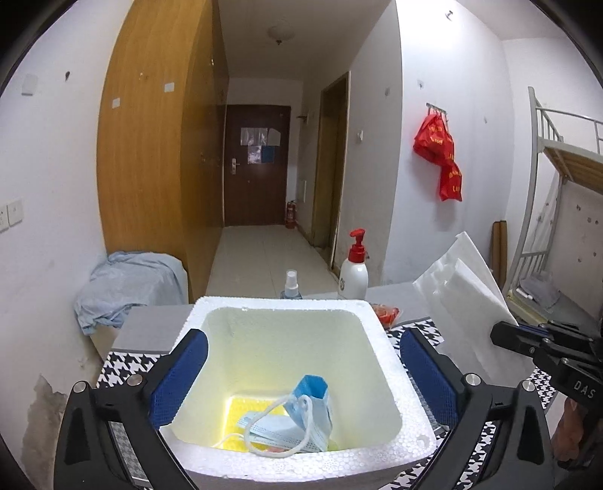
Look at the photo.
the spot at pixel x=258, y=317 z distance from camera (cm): 22.3
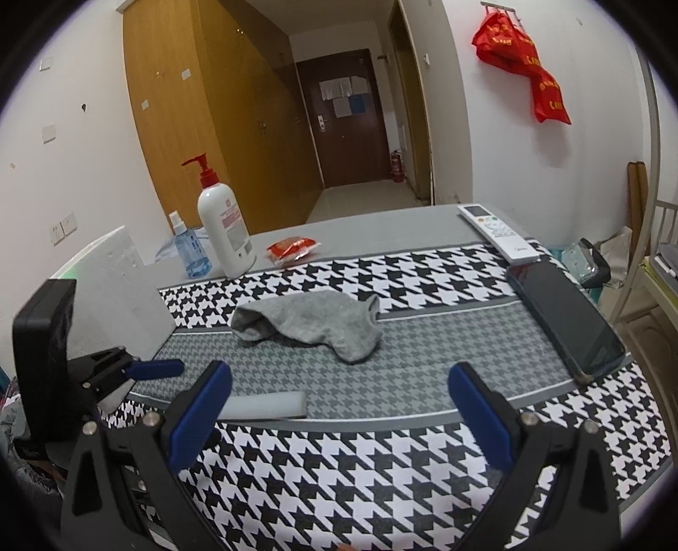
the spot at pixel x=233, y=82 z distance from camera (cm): 121.6
